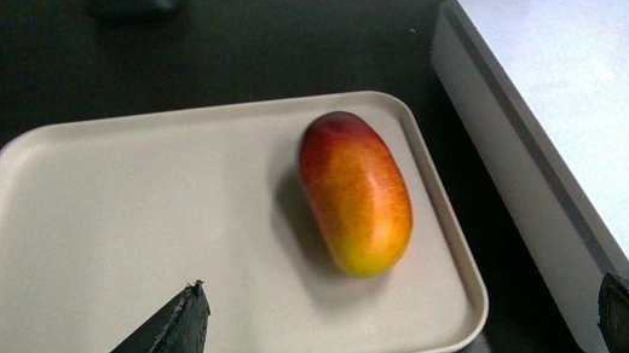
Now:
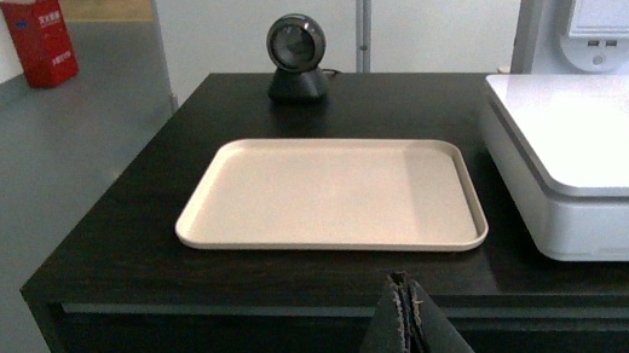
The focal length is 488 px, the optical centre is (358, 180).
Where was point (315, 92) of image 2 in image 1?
[164, 1]
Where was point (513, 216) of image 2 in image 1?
[514, 248]
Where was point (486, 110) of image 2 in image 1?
[450, 42]
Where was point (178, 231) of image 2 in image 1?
out of view
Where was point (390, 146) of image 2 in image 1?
[299, 109]
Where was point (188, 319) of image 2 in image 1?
out of view
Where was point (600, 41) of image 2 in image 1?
out of view
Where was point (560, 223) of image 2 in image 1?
out of view
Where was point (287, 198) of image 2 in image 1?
[136, 256]
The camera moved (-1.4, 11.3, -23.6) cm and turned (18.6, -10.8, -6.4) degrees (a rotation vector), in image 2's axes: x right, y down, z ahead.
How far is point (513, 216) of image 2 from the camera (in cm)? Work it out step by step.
Match in image 1: (514, 248)
Lens distortion: small
Corrected for the turn = (514, 248) rotated by (-18.6, 10.8, 6.4) degrees = (630, 466)
Disparity in y = 466 - 216 = 250 px
Pixels from centre = 466 - 180 = 286 px
Depth = (focal length * move down - pixels from centre * move ahead) / disparity = (488 * 11.3 - 286 * (-23.6)) / 250 = (5514.4 - (-6749.6)) / 250 = 12264 / 250 = 49.1 cm
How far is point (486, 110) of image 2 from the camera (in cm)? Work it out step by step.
Match in image 1: (450, 42)
Lens distortion: small
Corrected for the turn = (450, 42) rotated by (-18.6, 10.8, 6.4) degrees = (552, 218)
Disparity in y = 218 - 110 = 108 px
Pixels from centre = 218 - 180 = 38 px
Depth = (focal length * move down - pixels from centre * move ahead) / disparity = (488 * 11.3 - 38 * (-23.6)) / 108 = (5514.4 - (-896.8)) / 108 = 6411.2 / 108 = 59.4 cm
